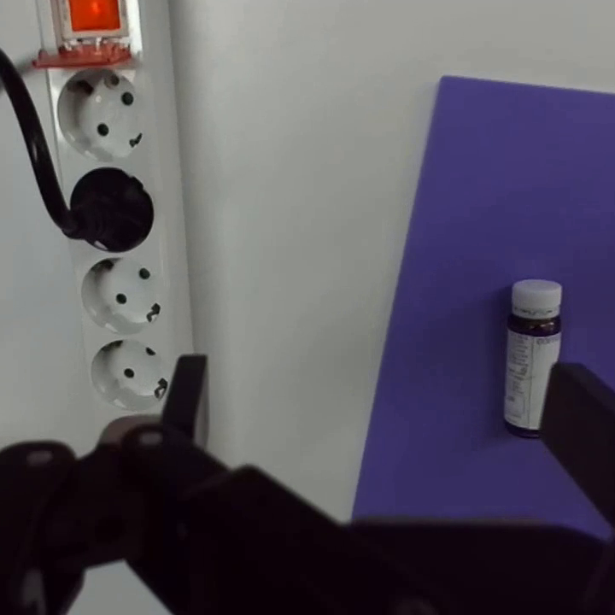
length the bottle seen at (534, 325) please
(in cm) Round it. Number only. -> 8
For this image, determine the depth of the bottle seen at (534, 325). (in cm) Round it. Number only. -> 30
